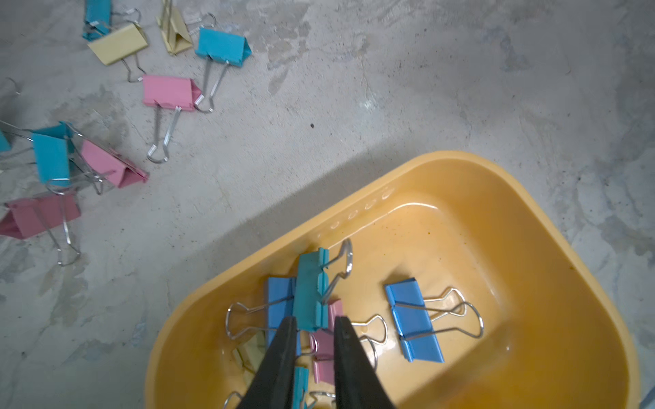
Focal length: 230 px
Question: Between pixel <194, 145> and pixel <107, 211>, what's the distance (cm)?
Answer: roughly 9.5 cm

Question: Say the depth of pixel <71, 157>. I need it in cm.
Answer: 22.0 cm, roughly.

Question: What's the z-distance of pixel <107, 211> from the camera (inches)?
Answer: I'd estimate 8.2 in.

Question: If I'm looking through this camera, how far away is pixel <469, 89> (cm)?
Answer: The camera is 22.4 cm from pixel <469, 89>.

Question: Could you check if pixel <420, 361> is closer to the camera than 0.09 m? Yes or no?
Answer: no

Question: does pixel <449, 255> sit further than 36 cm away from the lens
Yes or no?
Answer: no

